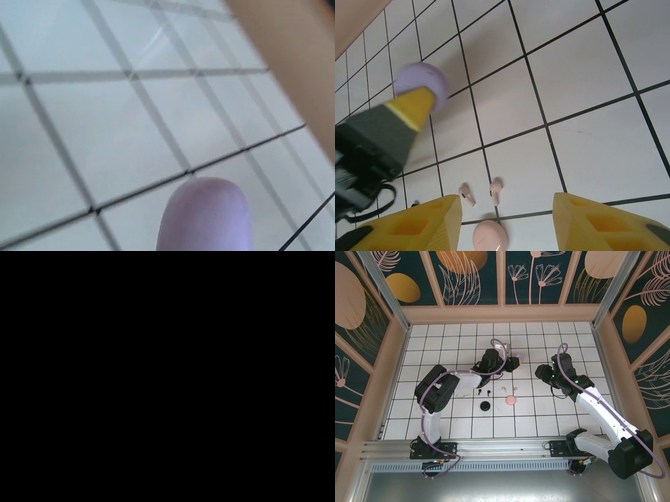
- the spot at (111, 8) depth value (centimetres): 36.8
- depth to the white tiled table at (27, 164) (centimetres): 21.5
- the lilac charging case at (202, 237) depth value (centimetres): 6.7
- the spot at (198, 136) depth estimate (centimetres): 33.6
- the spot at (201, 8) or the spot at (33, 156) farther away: spot at (201, 8)
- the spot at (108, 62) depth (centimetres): 31.7
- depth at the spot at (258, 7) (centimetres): 62.7
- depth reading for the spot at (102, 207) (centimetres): 22.9
